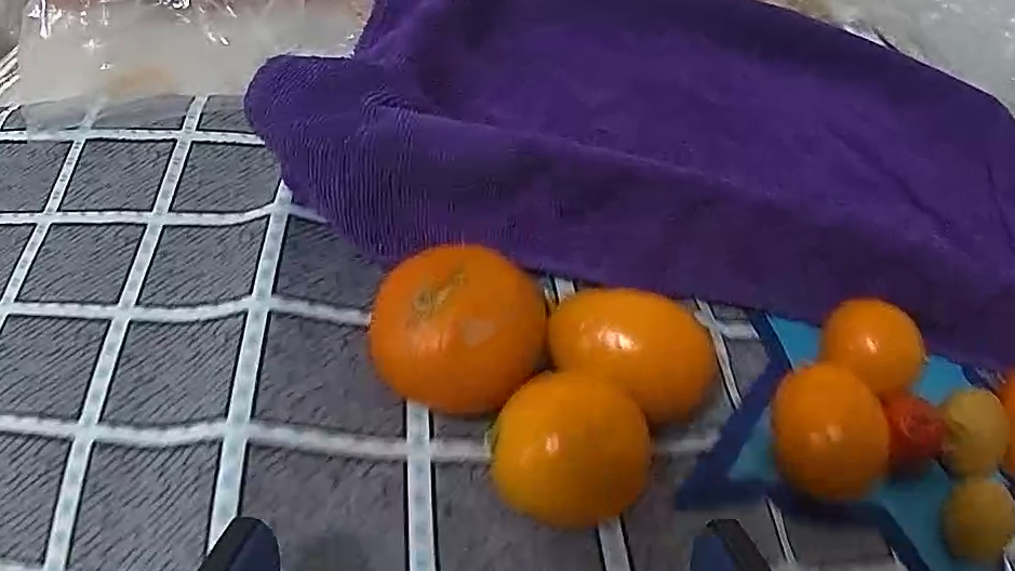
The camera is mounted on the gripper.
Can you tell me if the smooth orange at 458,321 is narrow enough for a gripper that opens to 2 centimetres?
No.
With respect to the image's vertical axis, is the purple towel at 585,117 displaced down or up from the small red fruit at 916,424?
Up.
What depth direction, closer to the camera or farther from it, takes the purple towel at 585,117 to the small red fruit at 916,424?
Closer.
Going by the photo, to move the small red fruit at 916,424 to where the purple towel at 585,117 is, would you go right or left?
Left.
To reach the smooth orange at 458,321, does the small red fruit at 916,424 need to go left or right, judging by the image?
Left.
